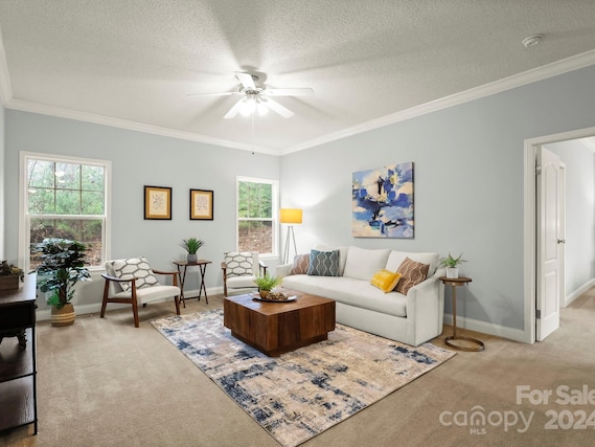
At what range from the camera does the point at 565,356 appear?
312 cm

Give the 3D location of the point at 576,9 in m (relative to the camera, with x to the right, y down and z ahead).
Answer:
(1.99, -1.52, 2.39)

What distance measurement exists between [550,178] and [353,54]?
8.71 feet

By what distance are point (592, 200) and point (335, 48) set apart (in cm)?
653

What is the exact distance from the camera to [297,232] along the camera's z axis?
20.6 feet

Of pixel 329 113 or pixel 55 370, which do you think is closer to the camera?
pixel 55 370

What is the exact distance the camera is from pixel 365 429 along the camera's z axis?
2004mm

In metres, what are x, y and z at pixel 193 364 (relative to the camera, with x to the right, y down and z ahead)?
(-0.92, 1.25, 2.88)

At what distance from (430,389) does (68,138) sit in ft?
16.9

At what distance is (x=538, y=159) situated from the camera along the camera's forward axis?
3441 millimetres

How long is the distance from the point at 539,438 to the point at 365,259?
2779mm

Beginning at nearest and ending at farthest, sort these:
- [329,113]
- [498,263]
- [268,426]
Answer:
[268,426] < [498,263] < [329,113]

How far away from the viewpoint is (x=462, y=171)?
3928 mm

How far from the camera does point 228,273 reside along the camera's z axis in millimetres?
5352

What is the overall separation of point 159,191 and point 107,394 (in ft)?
11.1

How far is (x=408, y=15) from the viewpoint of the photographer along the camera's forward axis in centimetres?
242

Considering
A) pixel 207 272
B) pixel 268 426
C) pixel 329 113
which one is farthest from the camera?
pixel 207 272

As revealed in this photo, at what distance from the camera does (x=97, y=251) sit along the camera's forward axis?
465 centimetres

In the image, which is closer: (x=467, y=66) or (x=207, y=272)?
(x=467, y=66)

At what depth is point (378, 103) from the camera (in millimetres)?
4136

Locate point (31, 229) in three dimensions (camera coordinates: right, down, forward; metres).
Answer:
(-3.47, 0.08, 4.18)

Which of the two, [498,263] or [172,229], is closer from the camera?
[498,263]

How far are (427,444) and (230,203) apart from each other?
15.9 feet
